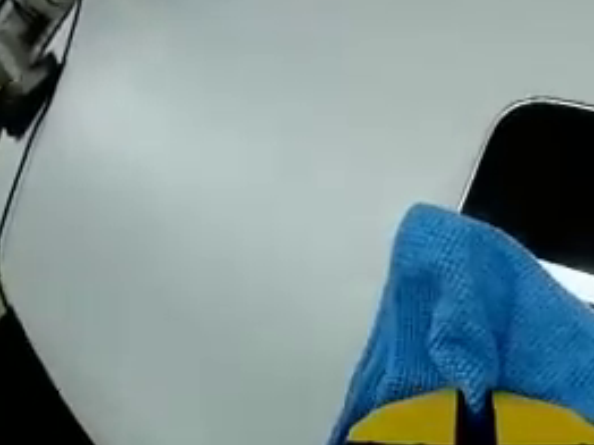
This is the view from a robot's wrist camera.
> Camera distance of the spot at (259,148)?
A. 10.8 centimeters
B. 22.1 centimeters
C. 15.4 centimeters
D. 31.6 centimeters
B
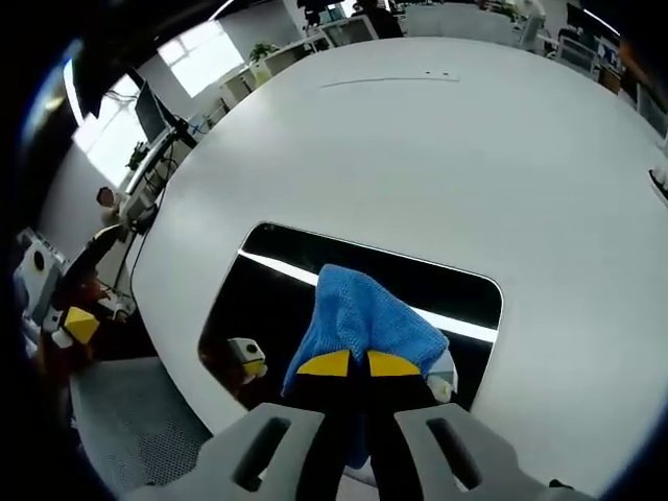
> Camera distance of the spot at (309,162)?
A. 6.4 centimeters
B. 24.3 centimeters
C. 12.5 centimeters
B
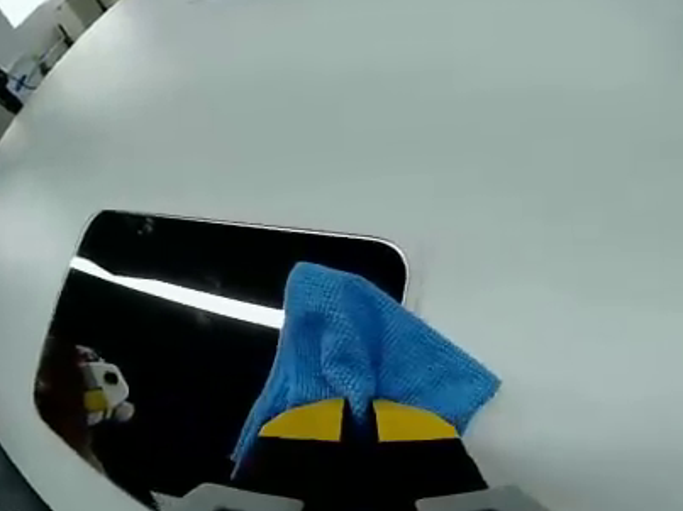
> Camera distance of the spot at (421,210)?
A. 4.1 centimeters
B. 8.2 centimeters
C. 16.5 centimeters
C
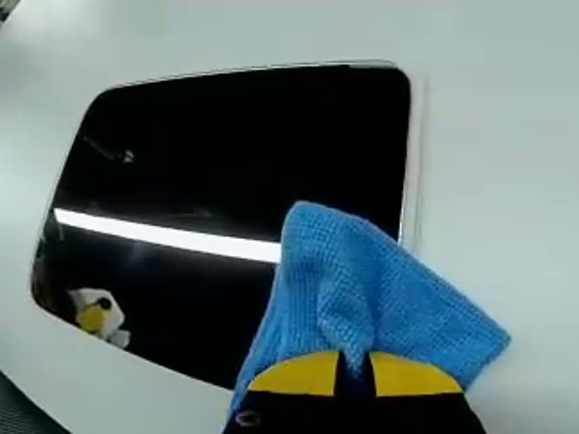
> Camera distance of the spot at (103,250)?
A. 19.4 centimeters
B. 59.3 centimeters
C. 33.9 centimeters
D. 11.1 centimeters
A
